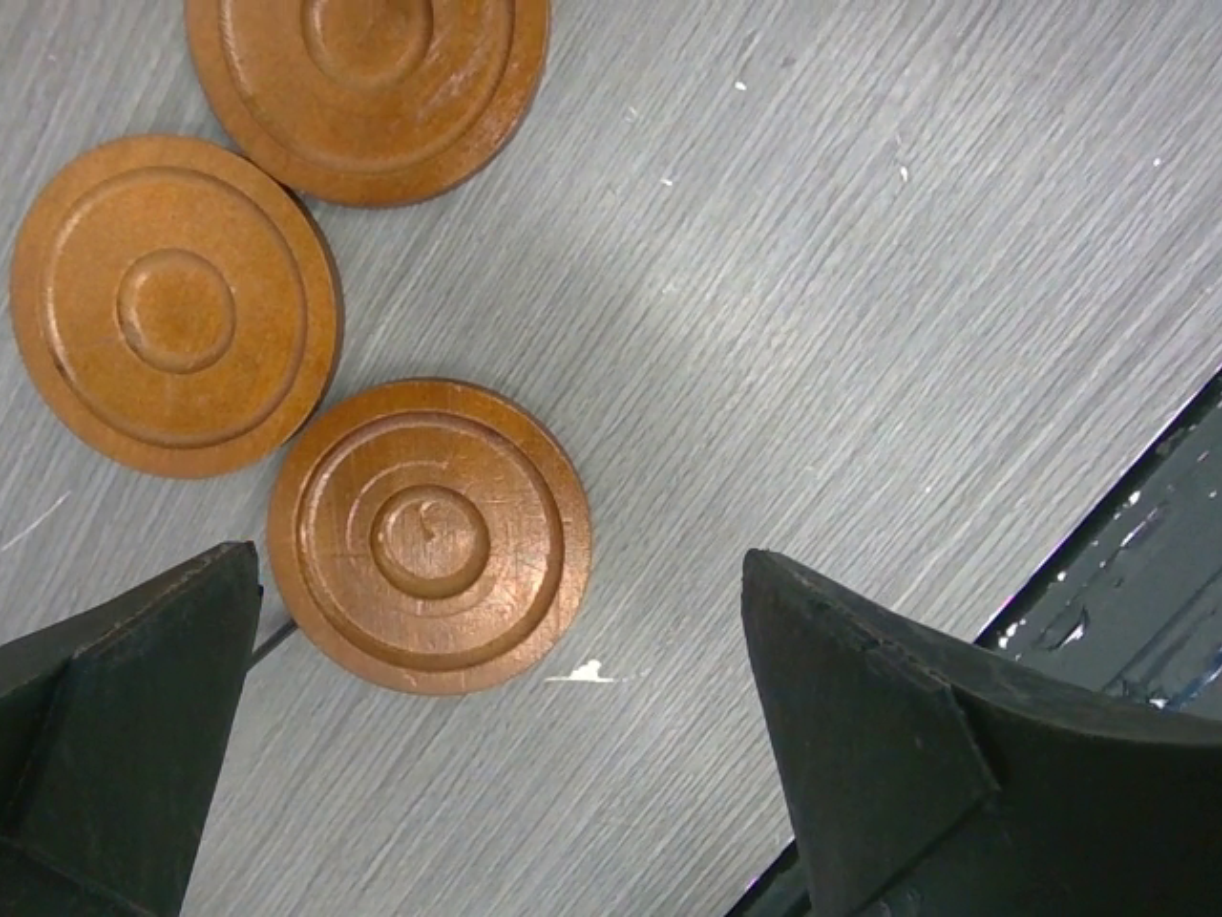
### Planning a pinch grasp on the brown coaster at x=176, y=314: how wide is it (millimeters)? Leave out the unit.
110

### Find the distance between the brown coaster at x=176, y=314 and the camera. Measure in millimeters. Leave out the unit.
271

